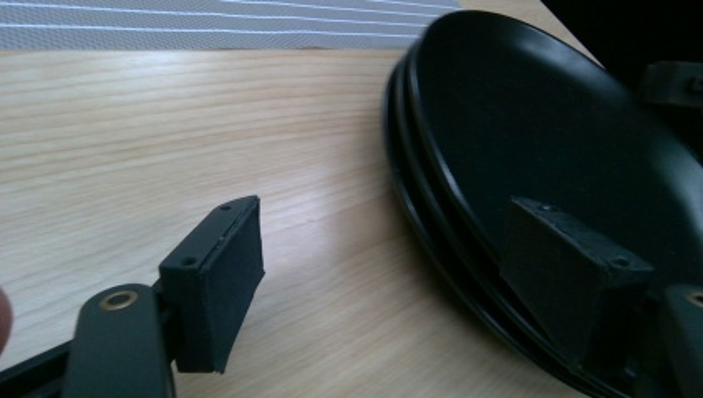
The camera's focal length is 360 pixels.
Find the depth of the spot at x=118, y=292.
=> 0.064 meters
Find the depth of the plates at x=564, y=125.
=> 0.229 meters
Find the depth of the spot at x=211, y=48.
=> 0.175 meters
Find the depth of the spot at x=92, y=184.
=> 0.122 meters
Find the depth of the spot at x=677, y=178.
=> 0.221 meters
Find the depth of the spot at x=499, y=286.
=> 0.107 meters
